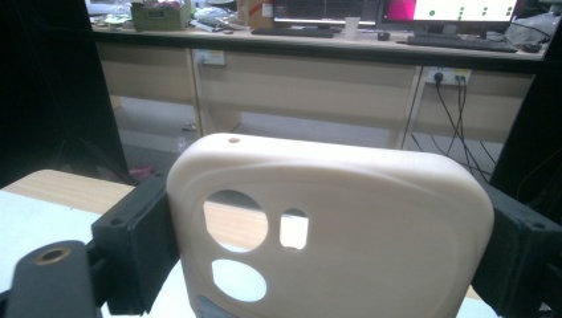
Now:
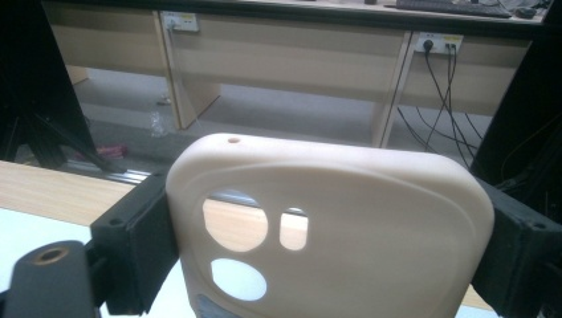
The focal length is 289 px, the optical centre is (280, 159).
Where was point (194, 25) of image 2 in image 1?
[221, 60]
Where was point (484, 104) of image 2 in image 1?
[494, 131]
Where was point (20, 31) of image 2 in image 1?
[76, 66]
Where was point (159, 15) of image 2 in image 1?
[191, 51]
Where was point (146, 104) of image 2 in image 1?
[173, 129]
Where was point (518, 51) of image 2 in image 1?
[524, 82]
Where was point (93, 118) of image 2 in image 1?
[126, 143]
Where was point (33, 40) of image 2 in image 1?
[86, 74]
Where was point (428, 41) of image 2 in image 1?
[439, 74]
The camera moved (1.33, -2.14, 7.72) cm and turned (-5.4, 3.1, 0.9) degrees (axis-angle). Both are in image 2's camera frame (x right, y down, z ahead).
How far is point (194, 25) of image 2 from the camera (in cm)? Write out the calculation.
Match in image 1: (221, 60)
Lens distortion: small
Corrected for the turn = (221, 60) rotated by (5.4, -3.1, -0.9) degrees = (200, 28)
Disparity in x = 200 - 194 = 6 px, too small to triangulate
Depth by eye ≈ 141.3 cm
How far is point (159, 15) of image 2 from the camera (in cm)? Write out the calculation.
Match in image 1: (191, 51)
Lens distortion: small
Corrected for the turn = (191, 51) rotated by (5.4, -3.1, -0.9) degrees = (167, 18)
Disparity in x = 167 - 159 = 8 px, too small to triangulate
Depth by eye ≈ 140.9 cm
